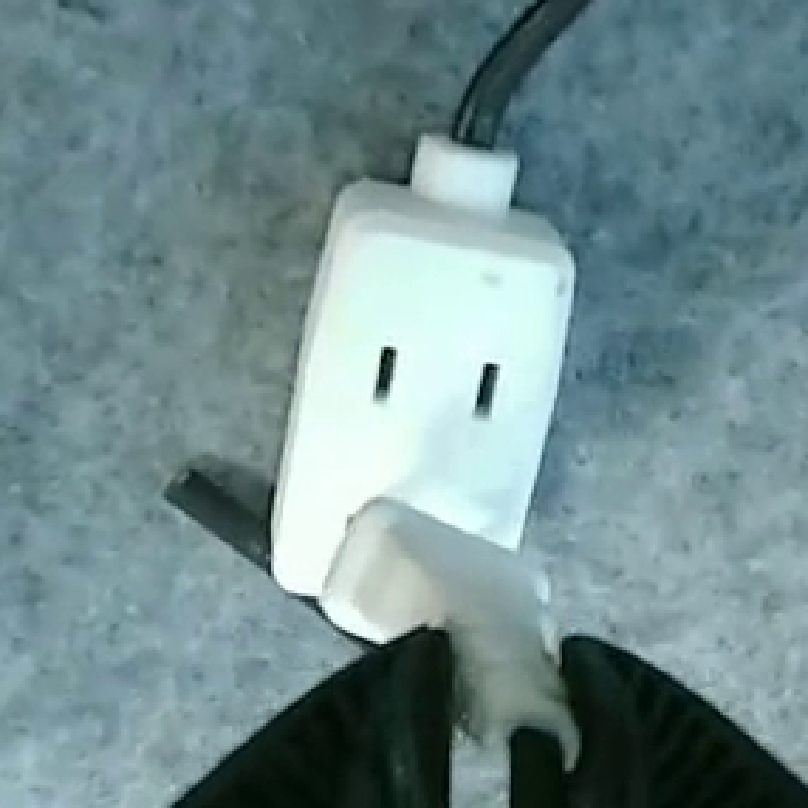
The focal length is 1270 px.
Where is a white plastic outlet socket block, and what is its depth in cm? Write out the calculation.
Pixel: (430, 360)
Edge pixels: (299, 352), (555, 400)
Size in pixels = √((555 - 299)² + (400 - 352)²) = 260 px
Real size ≈ 3.2 cm
Distance from the camera = focal length × real size / size in pixels = 1270 × 3.2 / 260 = 15.6 cm
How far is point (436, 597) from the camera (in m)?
0.133
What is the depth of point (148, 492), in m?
0.166
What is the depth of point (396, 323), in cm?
15.2
